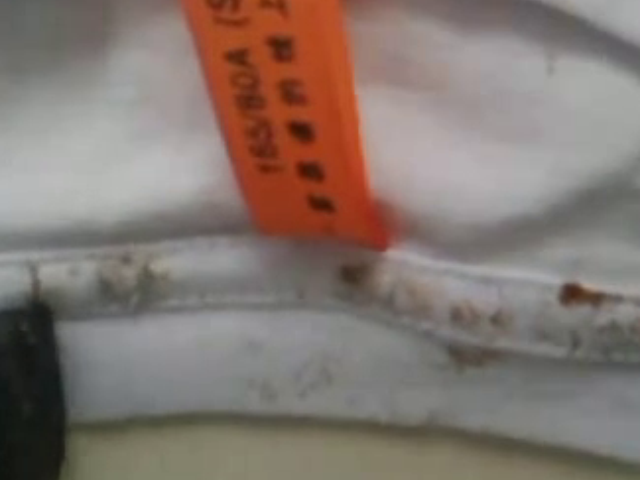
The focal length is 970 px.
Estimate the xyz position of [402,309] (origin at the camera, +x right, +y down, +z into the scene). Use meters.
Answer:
(0.010, 0.008, 0.120)

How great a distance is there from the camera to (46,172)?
118mm

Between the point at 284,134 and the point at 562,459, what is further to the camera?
the point at 562,459

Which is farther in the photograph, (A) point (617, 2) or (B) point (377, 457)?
(B) point (377, 457)

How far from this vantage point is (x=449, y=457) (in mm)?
132

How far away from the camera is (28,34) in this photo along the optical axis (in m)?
0.112

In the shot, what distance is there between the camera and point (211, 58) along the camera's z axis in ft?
0.319

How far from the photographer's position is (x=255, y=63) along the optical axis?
9.7 cm

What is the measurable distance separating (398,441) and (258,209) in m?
0.041

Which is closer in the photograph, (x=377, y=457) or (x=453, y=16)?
(x=453, y=16)

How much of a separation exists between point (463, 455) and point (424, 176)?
0.041m

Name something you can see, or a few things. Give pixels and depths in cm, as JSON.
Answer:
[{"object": "orange tag", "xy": [270, 38], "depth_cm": 9.5}, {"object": "ribbed collar", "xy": [408, 364], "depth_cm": 12.5}]

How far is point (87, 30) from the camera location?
111mm

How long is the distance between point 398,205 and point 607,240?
0.026 m

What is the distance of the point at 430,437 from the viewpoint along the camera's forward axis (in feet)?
0.431

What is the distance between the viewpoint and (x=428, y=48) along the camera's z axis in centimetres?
10.9

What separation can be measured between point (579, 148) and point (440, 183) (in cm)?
1.7

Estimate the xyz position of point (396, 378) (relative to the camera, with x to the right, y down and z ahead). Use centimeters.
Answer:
(1.0, 1.7, 12.6)
